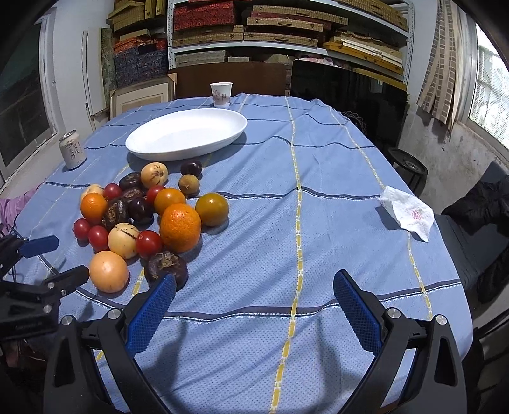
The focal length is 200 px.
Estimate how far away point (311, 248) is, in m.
0.20
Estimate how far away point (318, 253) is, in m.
0.19
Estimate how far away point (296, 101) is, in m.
0.66
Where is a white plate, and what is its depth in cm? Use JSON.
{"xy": [191, 132], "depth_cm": 39.5}
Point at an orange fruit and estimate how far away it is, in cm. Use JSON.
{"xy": [181, 223], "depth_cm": 17.0}
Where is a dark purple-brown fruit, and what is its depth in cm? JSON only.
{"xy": [165, 262], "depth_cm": 16.0}
